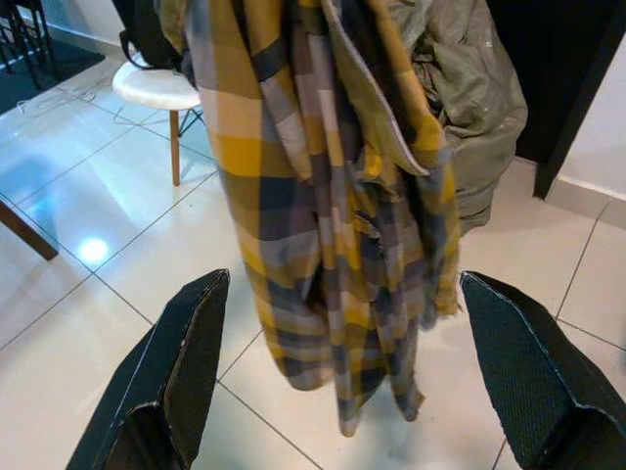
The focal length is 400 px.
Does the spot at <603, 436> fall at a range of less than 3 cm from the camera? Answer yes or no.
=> No
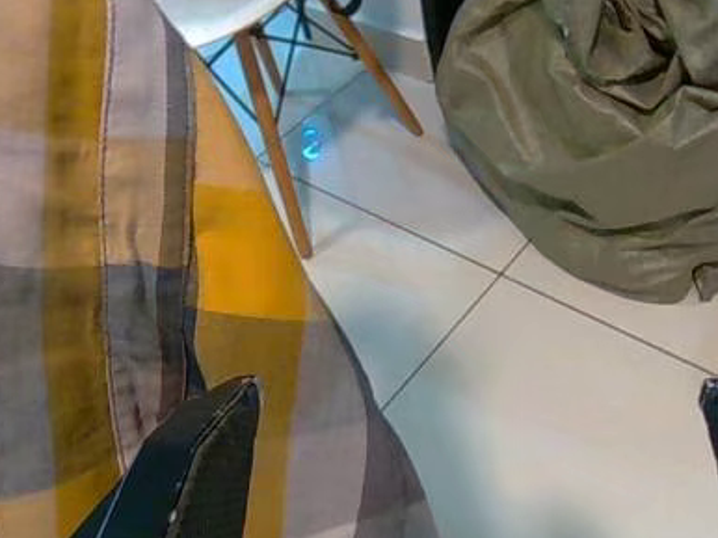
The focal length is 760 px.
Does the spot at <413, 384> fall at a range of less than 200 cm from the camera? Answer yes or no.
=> Yes
